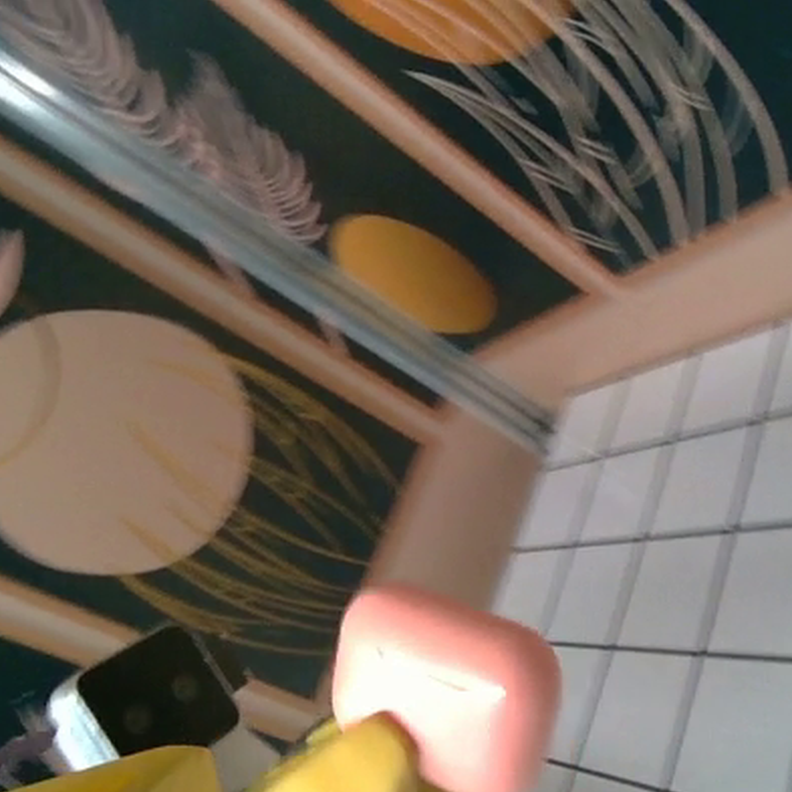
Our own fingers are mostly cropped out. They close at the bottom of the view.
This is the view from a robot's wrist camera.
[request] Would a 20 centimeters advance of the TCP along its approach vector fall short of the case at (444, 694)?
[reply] no
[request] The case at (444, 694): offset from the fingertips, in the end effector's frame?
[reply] 1.6 centimeters to the left, 5.1 centimeters down, 7.4 centimeters forward
